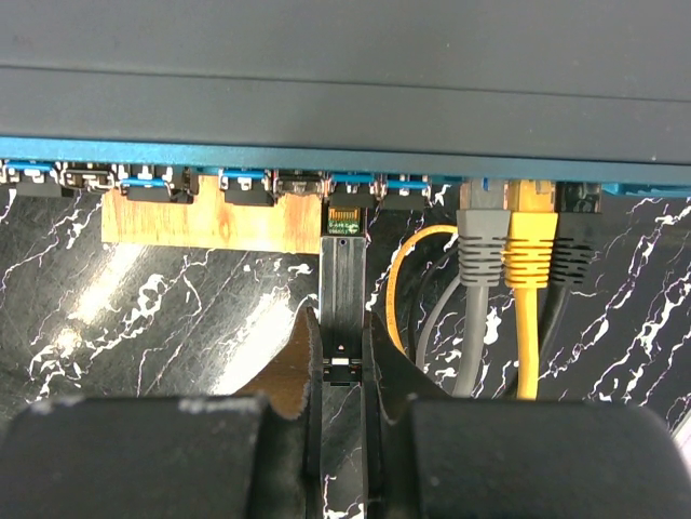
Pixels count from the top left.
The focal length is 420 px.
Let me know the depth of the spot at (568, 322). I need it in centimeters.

45.9

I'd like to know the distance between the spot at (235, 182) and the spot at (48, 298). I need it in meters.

0.397

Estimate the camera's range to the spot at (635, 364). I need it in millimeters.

471

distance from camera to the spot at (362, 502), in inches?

18.0

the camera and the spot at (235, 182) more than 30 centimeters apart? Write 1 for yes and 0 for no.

0

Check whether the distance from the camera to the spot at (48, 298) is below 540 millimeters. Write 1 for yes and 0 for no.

1

